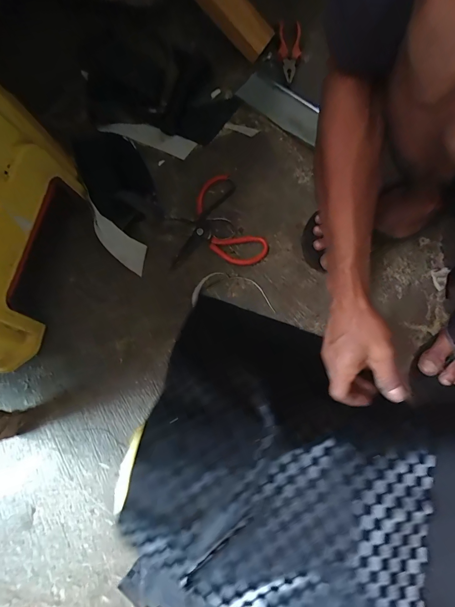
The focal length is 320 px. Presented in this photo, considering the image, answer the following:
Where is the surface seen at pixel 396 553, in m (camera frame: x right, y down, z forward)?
(0.175, 0.259, 0.334)

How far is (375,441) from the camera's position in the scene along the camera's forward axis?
370 millimetres

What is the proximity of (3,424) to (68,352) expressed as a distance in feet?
0.409

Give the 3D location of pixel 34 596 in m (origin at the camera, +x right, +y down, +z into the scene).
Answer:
(-0.261, 0.396, 0.434)

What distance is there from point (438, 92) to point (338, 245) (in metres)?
0.176

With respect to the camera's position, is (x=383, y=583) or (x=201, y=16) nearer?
(x=383, y=583)

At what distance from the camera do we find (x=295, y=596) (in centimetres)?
33.0

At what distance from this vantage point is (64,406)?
1.631ft

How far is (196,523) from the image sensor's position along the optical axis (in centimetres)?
34.0

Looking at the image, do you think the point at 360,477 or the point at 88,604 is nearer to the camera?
the point at 360,477

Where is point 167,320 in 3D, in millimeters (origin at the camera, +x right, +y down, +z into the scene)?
(-99, 27, 531)

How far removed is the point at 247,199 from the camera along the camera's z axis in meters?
0.590

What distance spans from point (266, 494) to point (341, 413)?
0.131m

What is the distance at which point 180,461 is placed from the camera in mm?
361

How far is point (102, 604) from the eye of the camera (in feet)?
1.426

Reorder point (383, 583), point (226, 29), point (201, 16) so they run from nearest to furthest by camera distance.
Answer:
point (383, 583) < point (201, 16) < point (226, 29)

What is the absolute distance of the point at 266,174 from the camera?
0.599 m

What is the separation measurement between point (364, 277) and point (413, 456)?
20.7cm

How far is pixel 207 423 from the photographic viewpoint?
0.379 metres

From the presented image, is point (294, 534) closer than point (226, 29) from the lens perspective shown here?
Yes

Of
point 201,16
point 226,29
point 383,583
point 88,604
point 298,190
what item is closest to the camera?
point 383,583

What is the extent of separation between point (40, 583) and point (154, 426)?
299 millimetres

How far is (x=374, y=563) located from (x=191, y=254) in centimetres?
46.6
